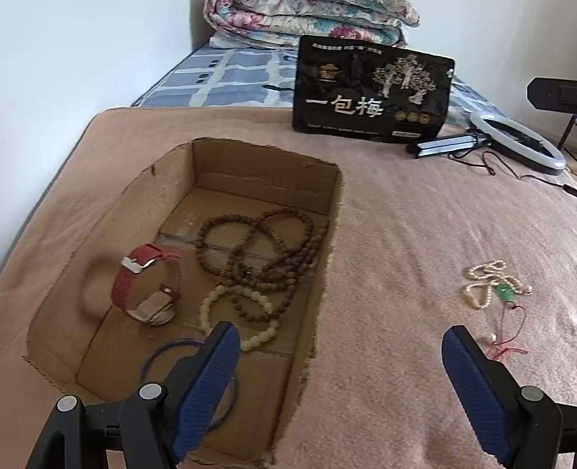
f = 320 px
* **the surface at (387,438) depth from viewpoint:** 17.4 cm
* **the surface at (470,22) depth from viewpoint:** 120.4 cm
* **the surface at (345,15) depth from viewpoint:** 88.3 cm
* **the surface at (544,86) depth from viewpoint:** 11.3 cm
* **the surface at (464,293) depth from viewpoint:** 26.2 cm
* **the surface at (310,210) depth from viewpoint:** 32.5 cm
